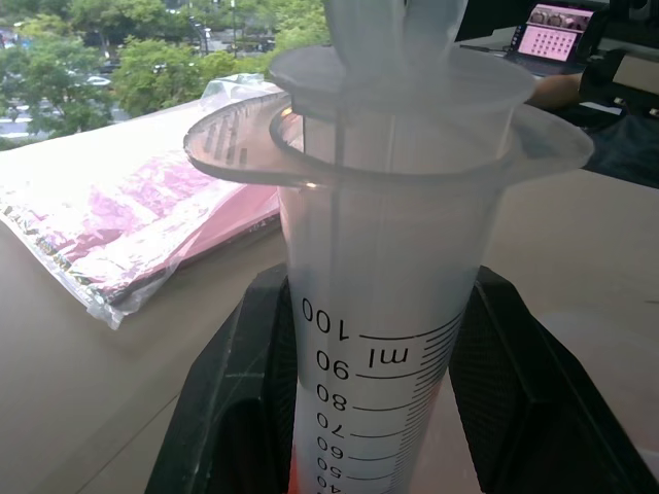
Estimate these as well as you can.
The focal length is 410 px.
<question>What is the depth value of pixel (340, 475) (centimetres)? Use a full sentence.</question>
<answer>Pixel (340, 475) sits 8.9 centimetres from the camera.</answer>
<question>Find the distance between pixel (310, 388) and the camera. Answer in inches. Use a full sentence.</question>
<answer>The depth of pixel (310, 388) is 3.2 inches.</answer>
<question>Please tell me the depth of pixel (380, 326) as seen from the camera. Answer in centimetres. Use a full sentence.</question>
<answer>The camera is separated from pixel (380, 326) by 6.6 centimetres.</answer>
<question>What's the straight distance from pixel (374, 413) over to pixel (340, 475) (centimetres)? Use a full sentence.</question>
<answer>The estimated distance from pixel (340, 475) to pixel (374, 413) is 2.3 centimetres.</answer>
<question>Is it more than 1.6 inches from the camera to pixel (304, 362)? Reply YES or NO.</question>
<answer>YES</answer>
